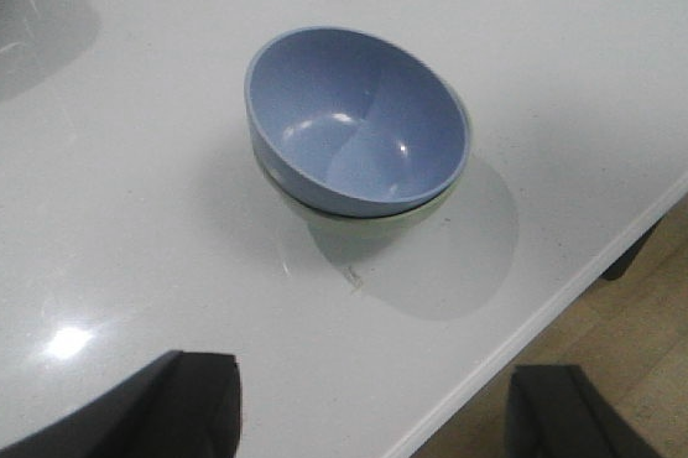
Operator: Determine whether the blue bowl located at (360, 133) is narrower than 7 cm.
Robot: no
